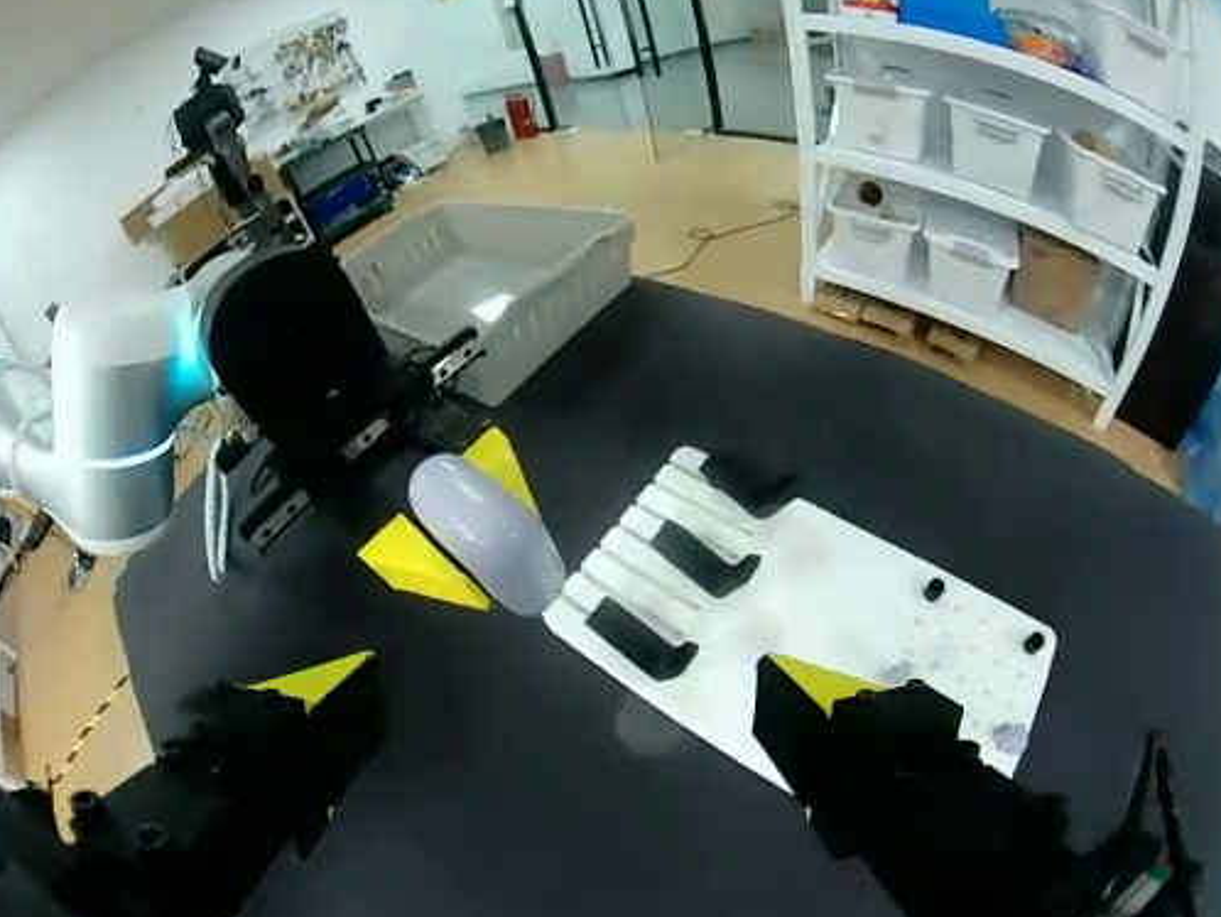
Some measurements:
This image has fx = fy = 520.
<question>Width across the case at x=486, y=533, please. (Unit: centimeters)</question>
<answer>2.3 cm.</answer>
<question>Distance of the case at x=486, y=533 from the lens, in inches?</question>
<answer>5.3 in.</answer>
